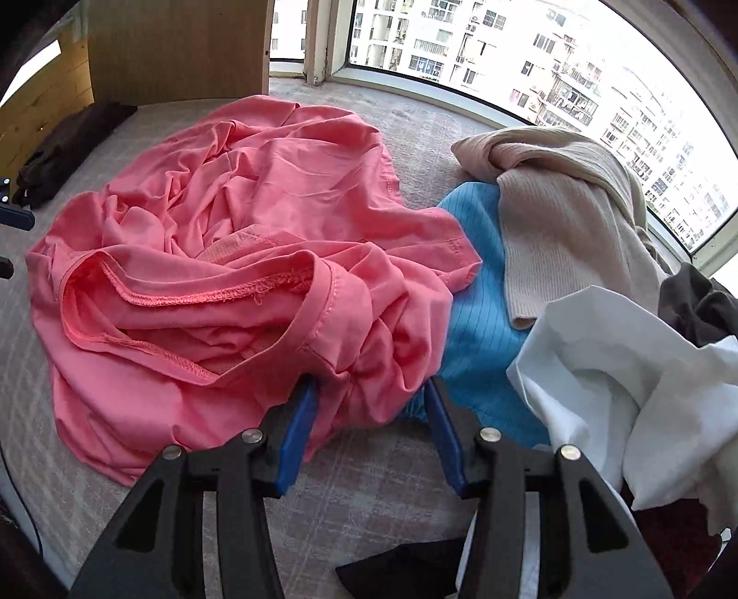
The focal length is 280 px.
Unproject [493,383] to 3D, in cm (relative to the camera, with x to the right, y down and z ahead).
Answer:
(6.3, 3.9, 13.4)

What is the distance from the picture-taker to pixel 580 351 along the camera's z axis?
0.383ft

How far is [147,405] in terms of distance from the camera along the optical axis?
0.107 metres

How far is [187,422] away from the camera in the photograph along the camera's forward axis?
114mm

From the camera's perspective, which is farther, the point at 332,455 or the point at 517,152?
the point at 517,152

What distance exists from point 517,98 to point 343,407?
1.574 feet

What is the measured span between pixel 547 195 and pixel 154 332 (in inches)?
10.54

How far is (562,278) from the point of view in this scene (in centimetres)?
15.6

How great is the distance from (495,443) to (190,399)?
0.139m

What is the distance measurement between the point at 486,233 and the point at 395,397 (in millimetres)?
136

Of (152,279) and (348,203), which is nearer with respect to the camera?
(152,279)

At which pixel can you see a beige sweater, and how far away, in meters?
(567, 212), 0.157 meters

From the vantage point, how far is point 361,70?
0.340 m

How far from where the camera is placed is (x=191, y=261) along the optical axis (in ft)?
0.429

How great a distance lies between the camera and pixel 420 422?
6.01 inches

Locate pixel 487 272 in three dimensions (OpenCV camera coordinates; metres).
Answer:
(0.078, -0.024, 0.180)

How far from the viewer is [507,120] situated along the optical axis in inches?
13.03

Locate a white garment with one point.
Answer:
[636,382]
